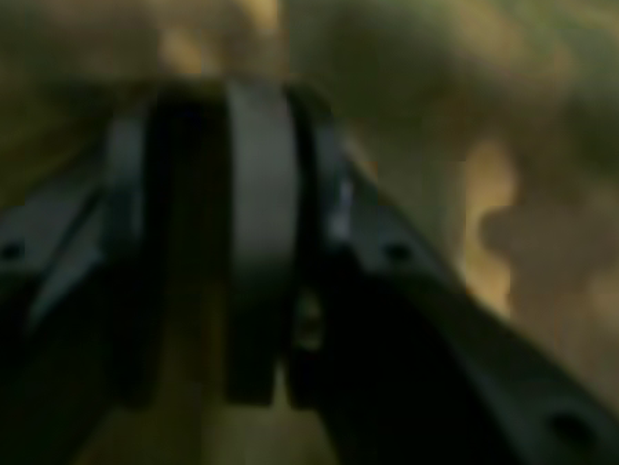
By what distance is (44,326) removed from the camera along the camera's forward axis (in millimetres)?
79

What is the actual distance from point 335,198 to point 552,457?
4.1 cm

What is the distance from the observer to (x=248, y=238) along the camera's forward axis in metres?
0.092

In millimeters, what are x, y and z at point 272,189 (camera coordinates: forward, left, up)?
(93, 5, 5)

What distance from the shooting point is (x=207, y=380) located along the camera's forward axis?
11.1 cm

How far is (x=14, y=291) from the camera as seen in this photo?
7.6 cm

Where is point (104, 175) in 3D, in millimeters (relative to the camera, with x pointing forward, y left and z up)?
(93, 26, 7)

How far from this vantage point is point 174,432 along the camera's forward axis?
11.1 centimetres

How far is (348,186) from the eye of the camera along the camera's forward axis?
9.5 cm

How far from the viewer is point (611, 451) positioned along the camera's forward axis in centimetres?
6.5

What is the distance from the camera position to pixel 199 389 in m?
0.110

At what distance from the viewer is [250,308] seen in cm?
9.4

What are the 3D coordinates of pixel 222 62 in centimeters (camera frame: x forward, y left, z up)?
(10.9, 1.3, 2.5)
